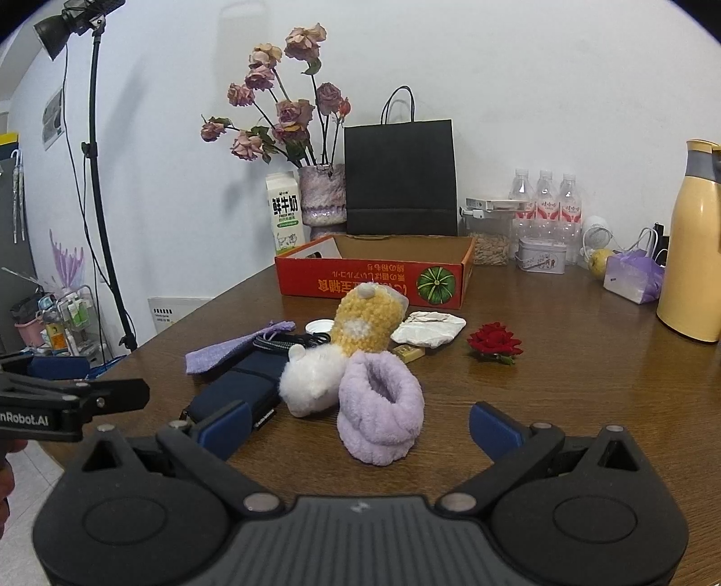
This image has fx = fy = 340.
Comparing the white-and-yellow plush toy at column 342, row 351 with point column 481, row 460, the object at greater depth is the white-and-yellow plush toy at column 342, row 351.
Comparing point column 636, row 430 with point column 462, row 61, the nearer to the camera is point column 636, row 430.
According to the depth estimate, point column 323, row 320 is 43.9 cm from the camera.
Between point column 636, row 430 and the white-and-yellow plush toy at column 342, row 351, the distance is 28.4 cm.
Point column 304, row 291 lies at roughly 57.3 cm from the camera.
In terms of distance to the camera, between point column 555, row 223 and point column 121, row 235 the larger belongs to point column 121, row 235.
